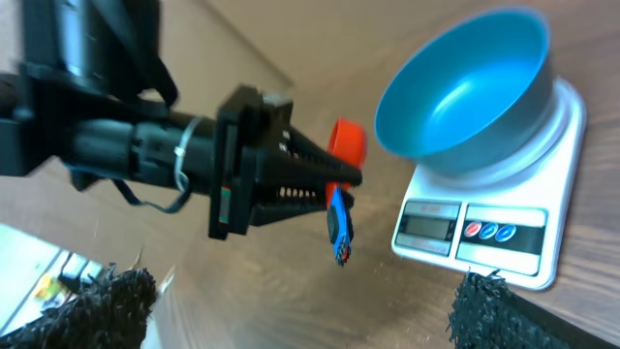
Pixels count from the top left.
[request] Right or left: which way to slide the gripper toward the scale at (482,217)?
[reply] right
[request] How far does the scale lie from the point of view of this shot?
[reply] about 0.284 meters
